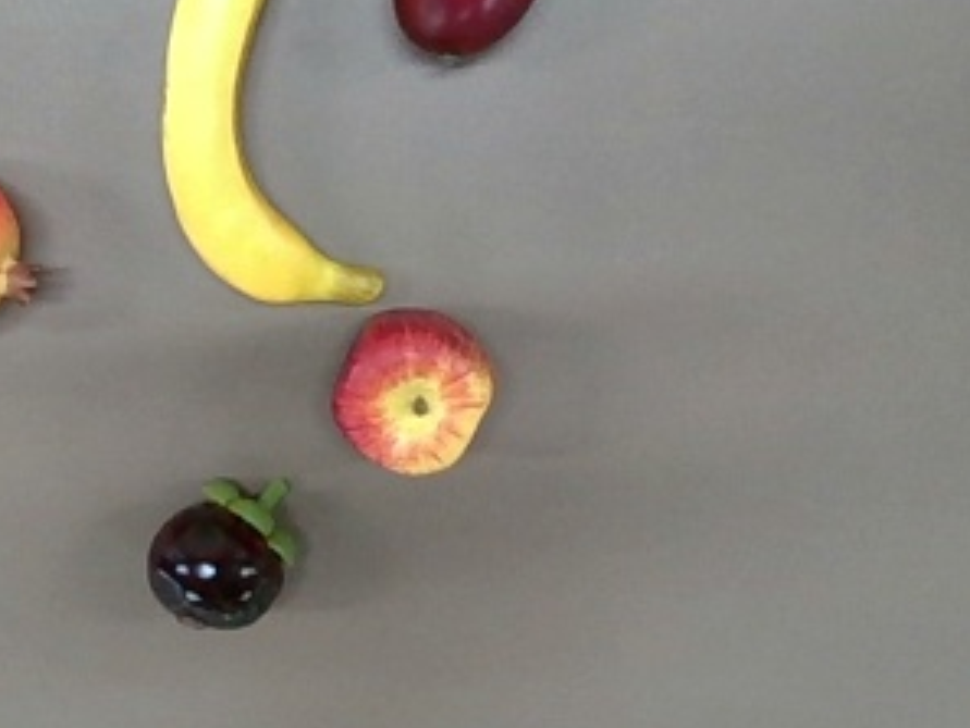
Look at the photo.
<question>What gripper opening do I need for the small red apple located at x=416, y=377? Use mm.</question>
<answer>61 mm</answer>
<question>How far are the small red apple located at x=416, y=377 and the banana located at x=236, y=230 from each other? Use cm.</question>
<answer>9.9 cm</answer>
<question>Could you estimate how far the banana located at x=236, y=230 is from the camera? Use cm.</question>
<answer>54.0 cm</answer>
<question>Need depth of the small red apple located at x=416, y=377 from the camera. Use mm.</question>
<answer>521 mm</answer>
